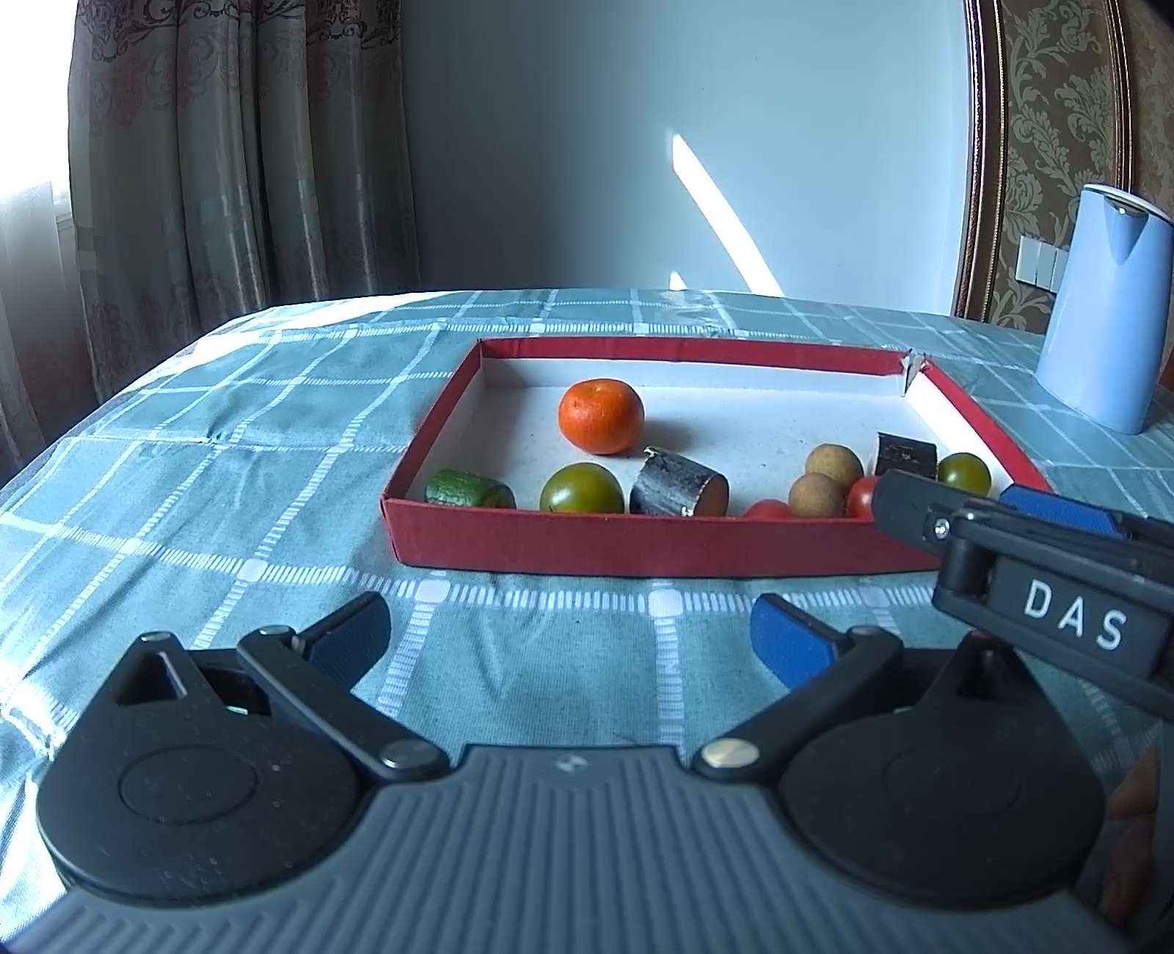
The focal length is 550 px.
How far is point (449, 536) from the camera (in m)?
0.21
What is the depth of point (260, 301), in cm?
82.4
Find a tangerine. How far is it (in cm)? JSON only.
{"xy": [601, 412], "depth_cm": 27.5}
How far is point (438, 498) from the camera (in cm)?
21.4
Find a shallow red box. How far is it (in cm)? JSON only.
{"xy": [735, 405], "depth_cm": 33.7}
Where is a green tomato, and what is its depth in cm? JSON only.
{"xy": [580, 488], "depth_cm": 21.5}
